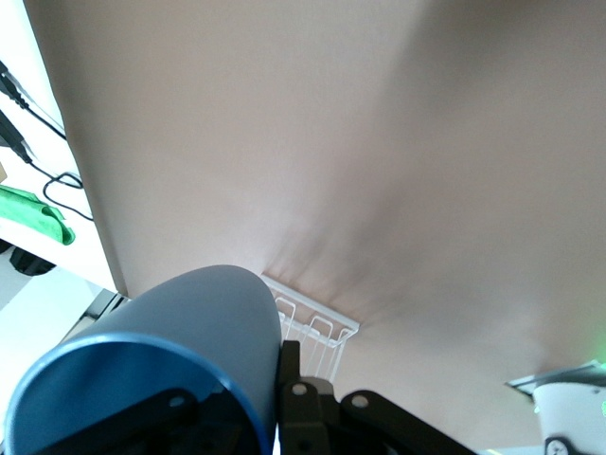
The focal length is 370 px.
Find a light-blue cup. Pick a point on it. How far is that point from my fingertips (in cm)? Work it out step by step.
Where the fingertips would meet: at (281, 362), depth ≈ 16.4 cm
Light-blue cup: at (201, 334), depth ≈ 11.0 cm
Forward = object depth − fingertip depth = 11.0 − 16.4 = -5.4 cm
Right of the fingertips ≈ -2.1 cm
Down from the fingertips ≈ -2.8 cm
Distance = √(forward² + right² + down²) = √((-5.4)² + (-2.1)² + (-2.8)²) = 6.4 cm
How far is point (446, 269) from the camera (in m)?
0.534
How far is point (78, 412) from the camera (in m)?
0.140
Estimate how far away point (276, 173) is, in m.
0.508
